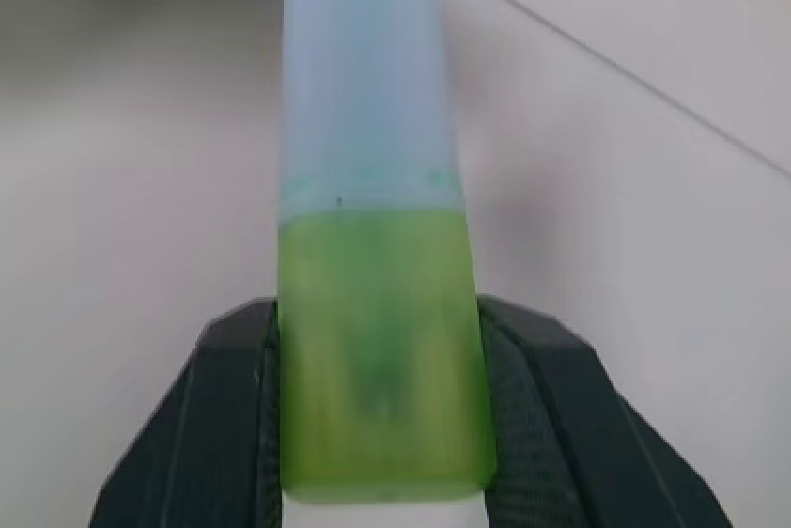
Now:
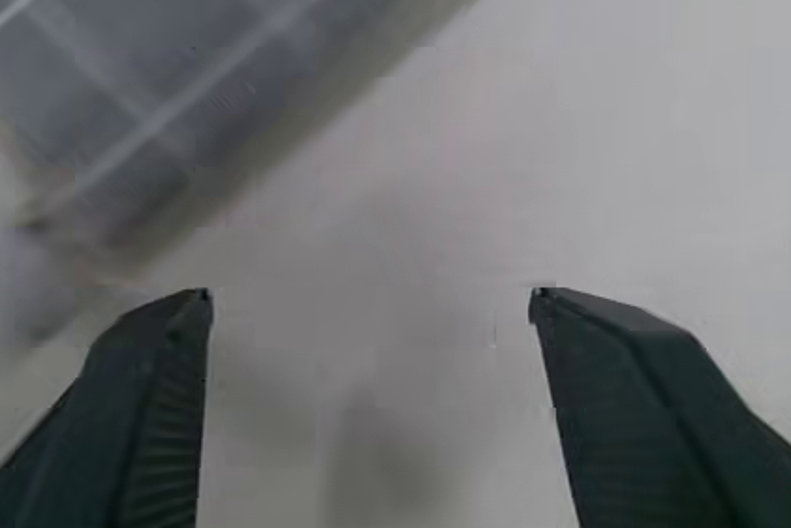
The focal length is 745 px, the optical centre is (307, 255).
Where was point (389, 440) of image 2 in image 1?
out of view
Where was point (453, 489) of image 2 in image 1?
out of view
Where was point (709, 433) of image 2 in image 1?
on the gripper
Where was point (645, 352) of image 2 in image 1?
on the gripper
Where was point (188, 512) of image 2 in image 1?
on the gripper
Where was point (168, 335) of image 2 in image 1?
on the gripper
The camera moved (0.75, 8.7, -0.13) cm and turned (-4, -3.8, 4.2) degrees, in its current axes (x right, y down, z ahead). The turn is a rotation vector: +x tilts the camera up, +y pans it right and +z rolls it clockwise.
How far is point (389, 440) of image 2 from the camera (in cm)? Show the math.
Match in image 1: out of view, so can't triangulate
Depth ≈ 12.9 cm
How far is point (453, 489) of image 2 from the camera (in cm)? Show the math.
Match in image 1: out of view, so can't triangulate
Depth ≈ 12.5 cm
